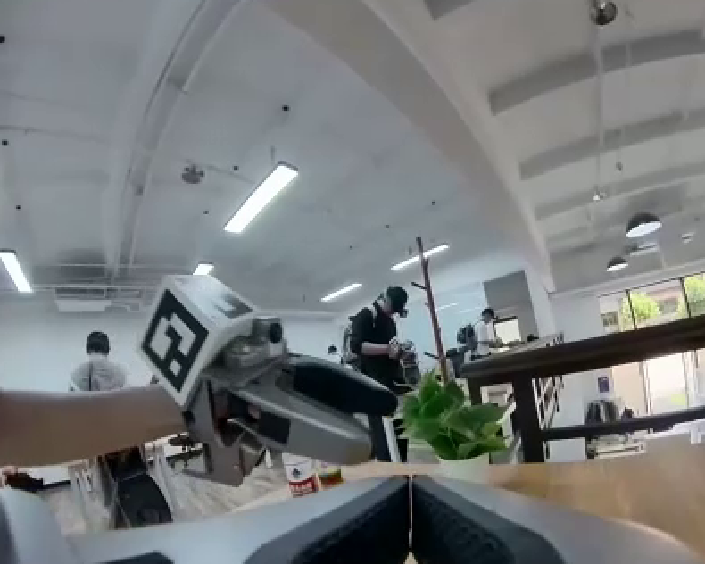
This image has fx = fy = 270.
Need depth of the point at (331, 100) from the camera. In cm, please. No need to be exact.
279 centimeters
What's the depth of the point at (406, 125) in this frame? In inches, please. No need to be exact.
127 inches
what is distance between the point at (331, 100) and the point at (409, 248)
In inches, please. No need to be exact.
168 inches
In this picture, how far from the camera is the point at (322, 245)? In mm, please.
5939 millimeters
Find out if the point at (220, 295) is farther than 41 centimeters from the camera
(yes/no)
no
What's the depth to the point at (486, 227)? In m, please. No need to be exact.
5.43 meters
